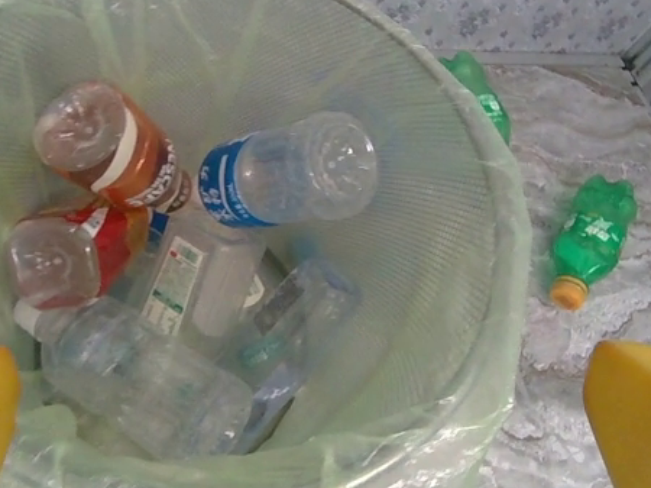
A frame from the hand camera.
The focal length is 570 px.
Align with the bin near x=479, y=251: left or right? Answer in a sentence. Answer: It's right for the bin near x=479, y=251.
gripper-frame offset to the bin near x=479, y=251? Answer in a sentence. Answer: The fingertips will meet the bin near x=479, y=251 after a gripper-frame move of 3.2 inches right, 2.9 inches down and 5.6 inches forward.
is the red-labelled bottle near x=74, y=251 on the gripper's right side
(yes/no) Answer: no
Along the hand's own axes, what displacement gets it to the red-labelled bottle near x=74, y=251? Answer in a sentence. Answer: Move the gripper 5.1 inches left, 4.6 inches down and 8.1 inches forward.
